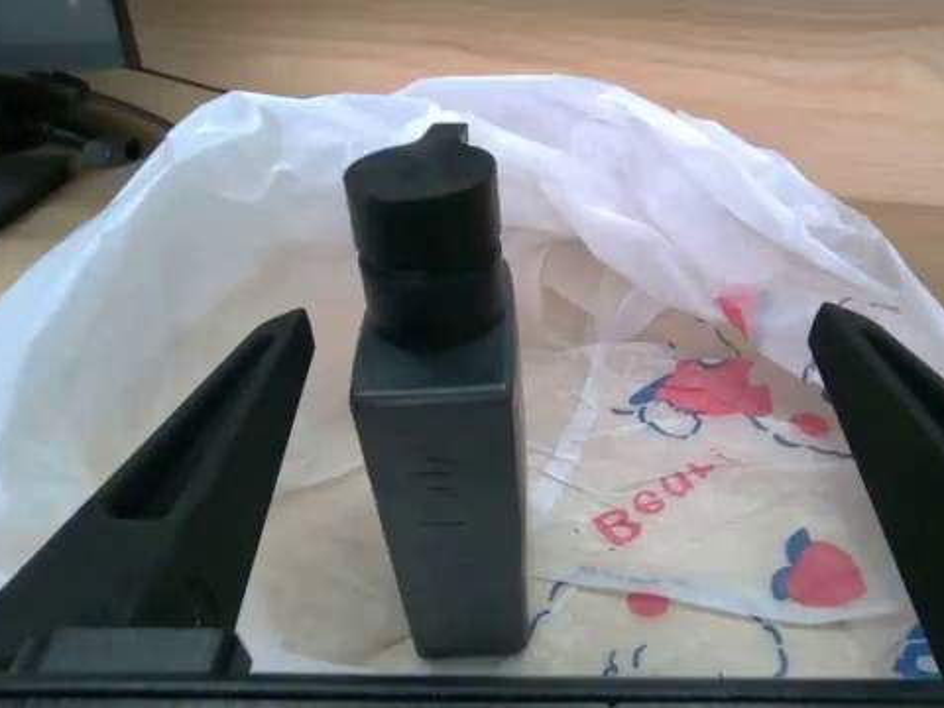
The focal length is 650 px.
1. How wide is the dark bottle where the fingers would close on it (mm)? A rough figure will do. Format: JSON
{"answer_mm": 34}
